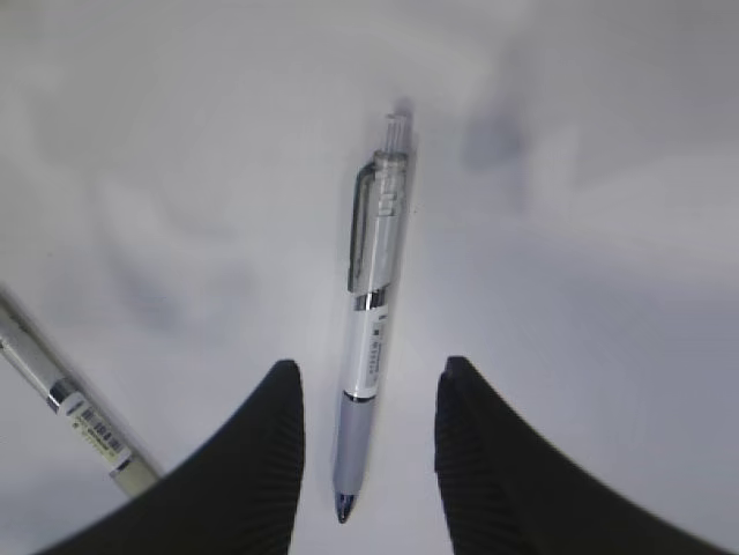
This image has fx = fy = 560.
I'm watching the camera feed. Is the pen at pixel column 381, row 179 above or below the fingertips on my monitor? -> In the picture, the pen at pixel column 381, row 179 is above the fingertips.
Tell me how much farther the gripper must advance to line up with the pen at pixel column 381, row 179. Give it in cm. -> About 7.2 cm along the axis.
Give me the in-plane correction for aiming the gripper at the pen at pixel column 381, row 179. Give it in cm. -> Needs 0.6 cm right and 2.1 cm up to point at the pen at pixel column 381, row 179.
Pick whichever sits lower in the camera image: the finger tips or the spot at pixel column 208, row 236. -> The finger tips are lower in the camera image.
